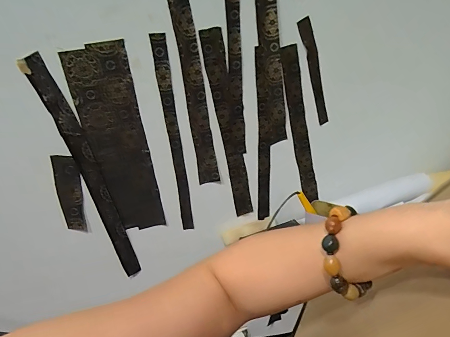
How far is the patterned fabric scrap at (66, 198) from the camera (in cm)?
65.6
